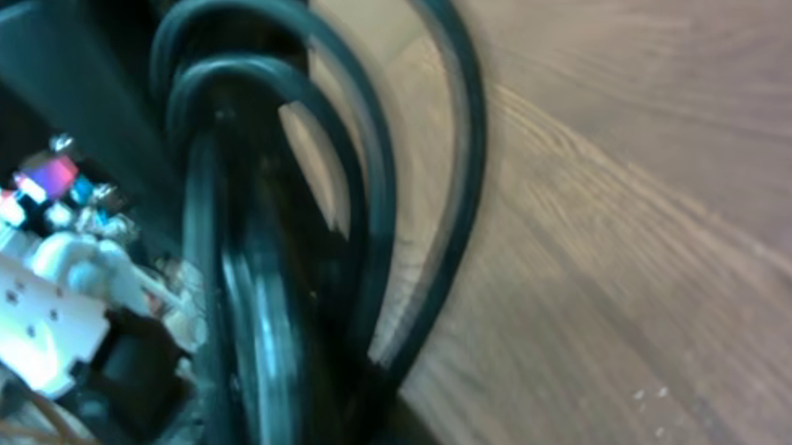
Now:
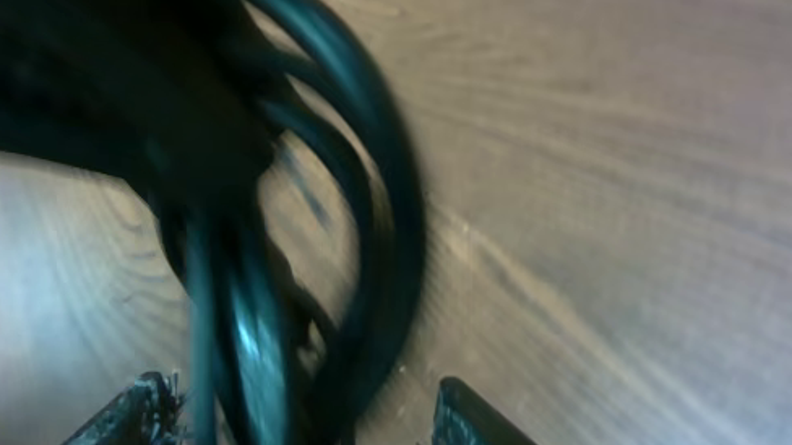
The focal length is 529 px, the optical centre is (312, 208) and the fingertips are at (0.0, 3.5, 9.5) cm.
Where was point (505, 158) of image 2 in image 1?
out of view
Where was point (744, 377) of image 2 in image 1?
out of view
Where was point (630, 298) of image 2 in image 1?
out of view
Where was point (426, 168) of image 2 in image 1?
[709, 186]
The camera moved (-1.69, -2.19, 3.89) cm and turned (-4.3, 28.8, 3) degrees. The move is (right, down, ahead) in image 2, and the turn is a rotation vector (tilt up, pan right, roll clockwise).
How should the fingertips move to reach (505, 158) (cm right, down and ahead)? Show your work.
Same point in image 1: out of view, so can't triangulate
Depth by eye ≈ 32.0 cm
Right of the camera = (x − centre x) × depth / focal length = (505 − 312) × 32.0 / 529 = 11.7 cm
Down from the camera = (y − centre y) × depth / focal length = (158 − 208) × 32.0 / 529 = -3.0 cm
From the fingertips = (right, down, depth) − fingertips = (11.7, -3.0, 32.0) − (0.0, 3.5, 9.5) = (11.7, -6.5, 22.5) cm
Between the fingers? no
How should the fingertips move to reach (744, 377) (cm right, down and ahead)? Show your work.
Same point in image 1: out of view, so can't triangulate
Depth by eye ≈ 21.1 cm
Right of the camera ≈ 17.5 cm
Down from the camera ≈ 6.8 cm
From the fingertips = (right, down, depth) − fingertips = (17.5, 6.8, 21.1) − (0.0, 3.5, 9.5) = (17.5, 3.3, 11.6) cm
Between the fingers? no
